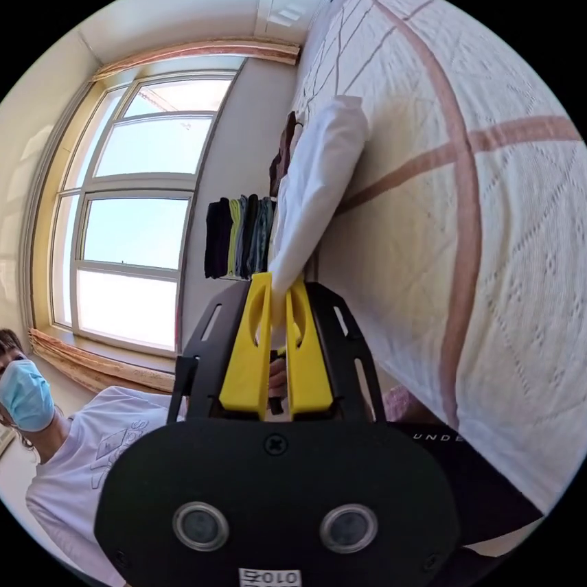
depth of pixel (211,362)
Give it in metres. Looks like 0.067 metres.
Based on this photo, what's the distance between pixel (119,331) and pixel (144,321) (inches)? Somewhere around 11.6 inches.
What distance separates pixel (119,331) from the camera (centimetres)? I'd say 120.3 centimetres.
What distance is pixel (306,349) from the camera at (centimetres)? Maybe 7.5 centimetres.
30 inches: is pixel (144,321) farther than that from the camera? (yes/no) yes
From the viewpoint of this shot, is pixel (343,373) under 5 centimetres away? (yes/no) no
